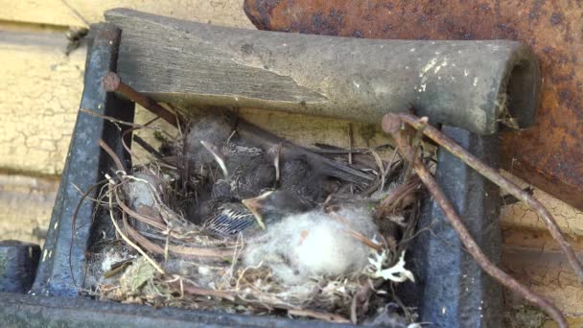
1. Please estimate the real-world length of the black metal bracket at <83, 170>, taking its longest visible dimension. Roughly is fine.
close to 11 centimeters
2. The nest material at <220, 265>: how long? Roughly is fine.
I make the nest material at <220, 265> about 12 centimeters.
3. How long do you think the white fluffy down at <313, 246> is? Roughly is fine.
Estimated 5 centimeters.
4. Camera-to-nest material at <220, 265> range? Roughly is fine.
Roughly 43 centimeters.
